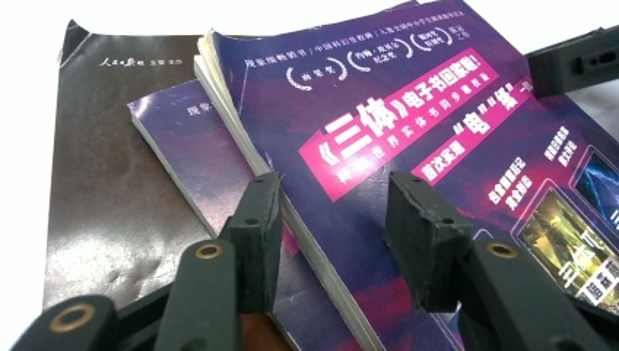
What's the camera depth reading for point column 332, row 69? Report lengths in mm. 143
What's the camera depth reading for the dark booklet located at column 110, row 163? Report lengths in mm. 118
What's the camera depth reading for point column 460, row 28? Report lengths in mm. 185
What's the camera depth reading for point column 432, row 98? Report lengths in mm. 149
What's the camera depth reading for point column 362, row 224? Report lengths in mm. 109
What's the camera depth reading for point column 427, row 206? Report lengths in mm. 75
